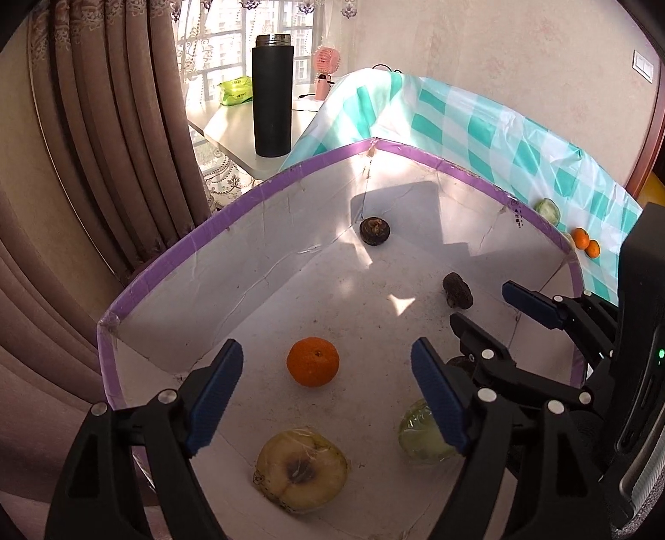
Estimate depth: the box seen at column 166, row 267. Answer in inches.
From the viewpoint of this photo, the box seen at column 166, row 267 is 5.7 inches away.
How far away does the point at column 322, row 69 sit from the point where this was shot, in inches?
Measured from the camera, the point at column 322, row 69 is 24.3 inches away.
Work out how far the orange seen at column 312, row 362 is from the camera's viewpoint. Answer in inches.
The camera depth at the orange seen at column 312, row 362 is 7.7 inches.
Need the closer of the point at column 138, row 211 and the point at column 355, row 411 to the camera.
Comparing the point at column 138, row 211 and the point at column 355, row 411, the smaller distance from the camera belongs to the point at column 355, row 411.
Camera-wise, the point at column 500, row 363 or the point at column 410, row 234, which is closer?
Comparing the point at column 500, row 363 and the point at column 410, row 234, the smaller distance from the camera belongs to the point at column 500, row 363.
